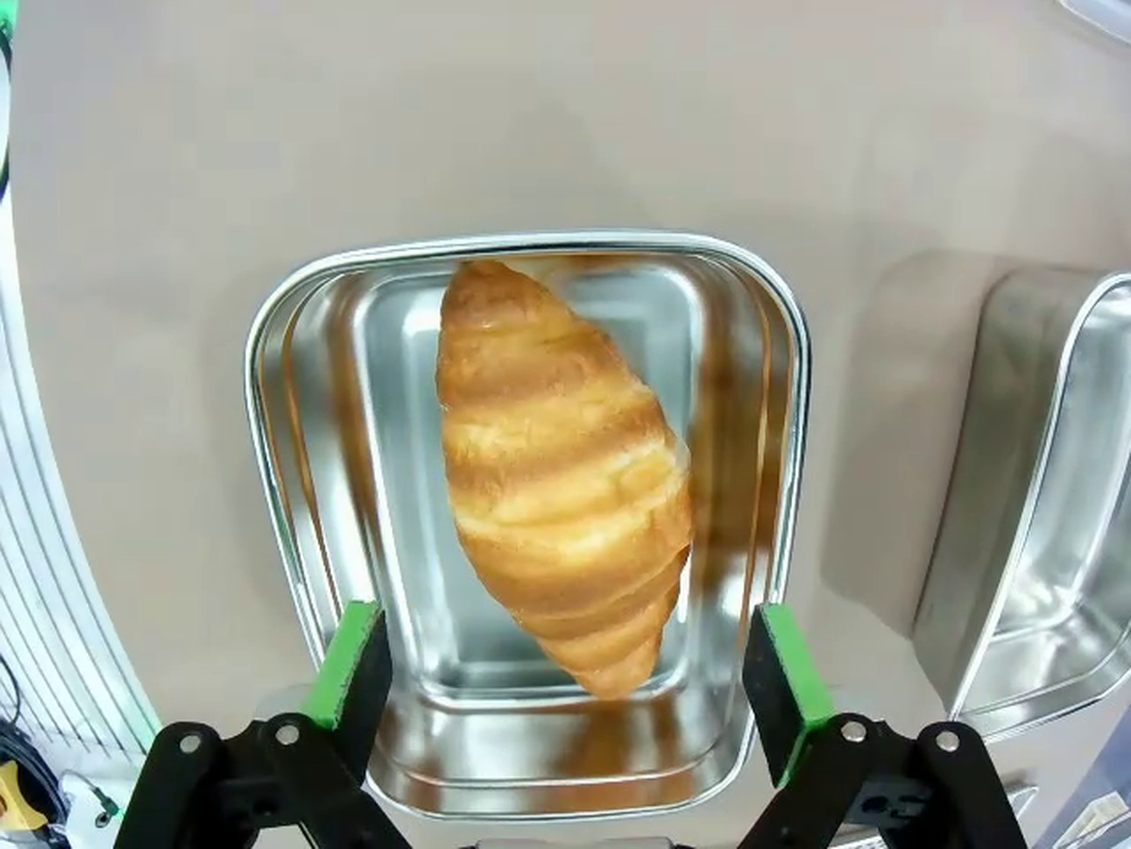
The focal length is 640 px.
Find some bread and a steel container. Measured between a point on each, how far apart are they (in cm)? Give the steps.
Bread: pixel (562, 480), depth ≈ 15.4 cm
Steel container: pixel (285, 407), depth ≈ 14.7 cm
Difference in the image plane ≈ 7.0 cm
Depth difference = 15.4 − 14.7 = 0.7 cm
Distance = √(difference in the image plane² + depth difference²) = √(7.0² + 0.7²) = 7.0 cm
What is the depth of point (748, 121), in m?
0.166
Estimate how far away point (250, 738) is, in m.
0.089
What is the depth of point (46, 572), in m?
0.379
